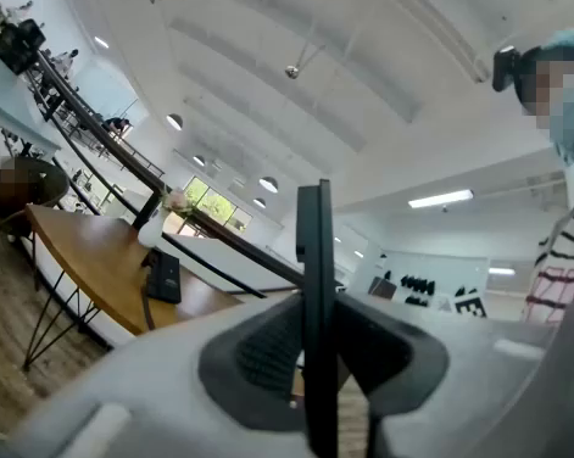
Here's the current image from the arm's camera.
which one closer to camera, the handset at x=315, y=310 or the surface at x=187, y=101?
The handset at x=315, y=310
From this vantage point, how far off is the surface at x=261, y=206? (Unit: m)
6.705 meters
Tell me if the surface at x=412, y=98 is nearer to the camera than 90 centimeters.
No
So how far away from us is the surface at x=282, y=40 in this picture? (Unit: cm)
220.6 centimeters
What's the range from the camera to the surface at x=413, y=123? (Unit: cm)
212.1 centimeters
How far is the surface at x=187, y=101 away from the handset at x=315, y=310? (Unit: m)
7.139 meters
